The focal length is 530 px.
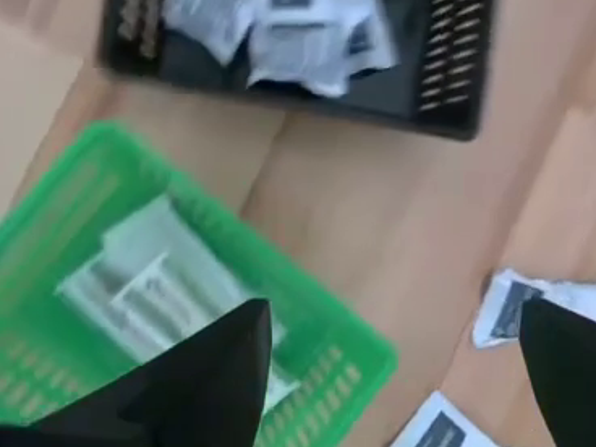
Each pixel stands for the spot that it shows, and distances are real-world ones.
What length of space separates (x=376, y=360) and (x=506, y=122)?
153 millimetres

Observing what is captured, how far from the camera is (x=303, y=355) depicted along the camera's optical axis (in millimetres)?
261

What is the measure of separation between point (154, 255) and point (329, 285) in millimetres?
87

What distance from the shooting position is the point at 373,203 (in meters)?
0.271

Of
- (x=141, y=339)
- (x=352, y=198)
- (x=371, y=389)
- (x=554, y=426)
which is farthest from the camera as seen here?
(x=352, y=198)

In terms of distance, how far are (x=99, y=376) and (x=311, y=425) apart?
0.102 m

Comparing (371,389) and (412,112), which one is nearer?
(371,389)

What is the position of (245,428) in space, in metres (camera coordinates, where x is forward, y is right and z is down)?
(0.089, -0.009, 0.035)

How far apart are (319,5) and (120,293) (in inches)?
6.21

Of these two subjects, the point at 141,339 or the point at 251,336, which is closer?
the point at 251,336

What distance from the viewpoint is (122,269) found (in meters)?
0.241

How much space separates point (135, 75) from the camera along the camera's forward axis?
0.688 feet

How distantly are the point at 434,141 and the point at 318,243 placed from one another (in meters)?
0.083

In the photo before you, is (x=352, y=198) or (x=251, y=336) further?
(x=352, y=198)

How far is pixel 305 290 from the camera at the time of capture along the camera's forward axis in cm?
21.8

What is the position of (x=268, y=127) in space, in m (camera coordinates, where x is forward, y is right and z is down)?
(0.262, -0.014, -0.047)

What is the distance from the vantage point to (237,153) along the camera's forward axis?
0.854ft

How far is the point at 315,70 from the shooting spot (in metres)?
0.239

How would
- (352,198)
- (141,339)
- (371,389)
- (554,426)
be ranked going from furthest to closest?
1. (352,198)
2. (141,339)
3. (371,389)
4. (554,426)

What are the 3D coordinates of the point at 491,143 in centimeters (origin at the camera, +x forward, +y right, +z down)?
(28.0, 10.7, -4.4)

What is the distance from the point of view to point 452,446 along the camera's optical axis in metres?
0.282

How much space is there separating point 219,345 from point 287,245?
18.3cm

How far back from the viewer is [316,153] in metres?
0.266
